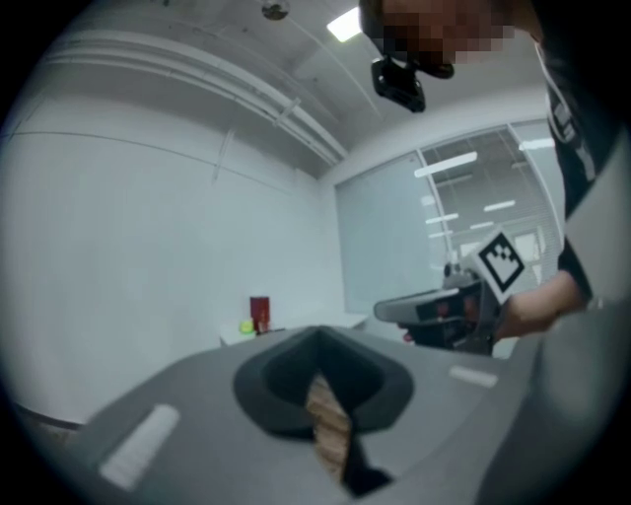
How far does the spot at pixel (382,229) lie from the point of view of this shot? Tell me briefly. Close to 141.6 cm.
Compute the depth of the spot at pixel (289,149) in camera coordinates. Answer in a sentence. That's 179.1 cm.
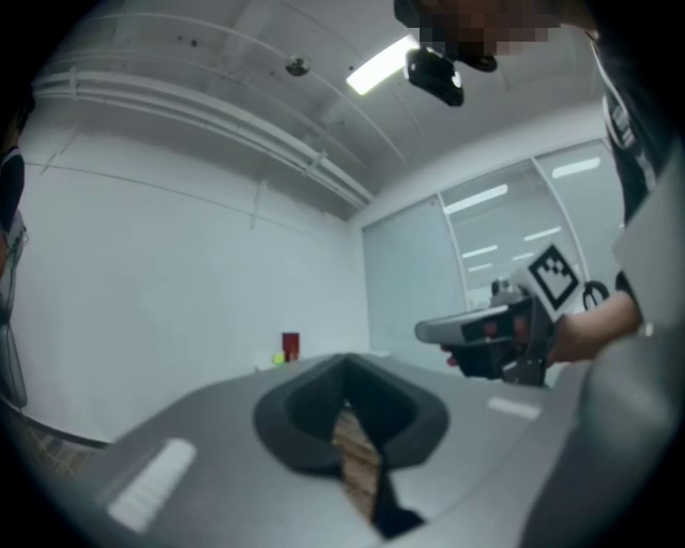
How far does the spot at pixel (303,298) lie from the point of view of this shot? Tell me briefly. Close to 164.3 cm.
Compute the depth of the spot at pixel (243,243) in camera coordinates. Answer in a sentence. That's 130.3 cm.
